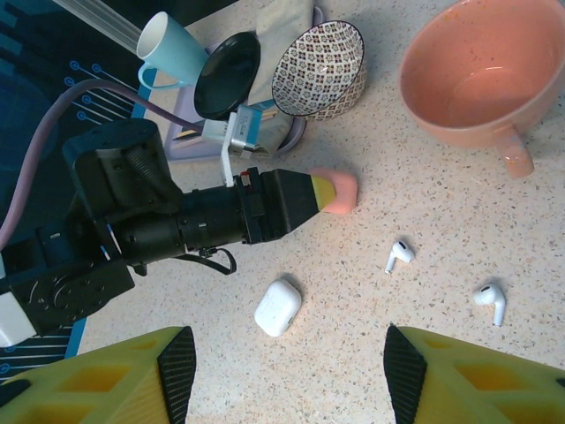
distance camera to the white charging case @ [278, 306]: 37.8 cm
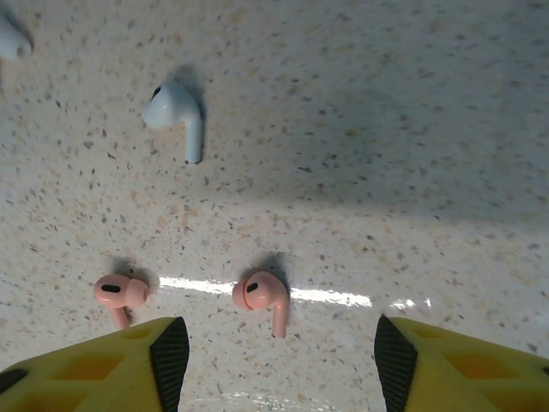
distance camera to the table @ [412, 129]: 12.4 cm
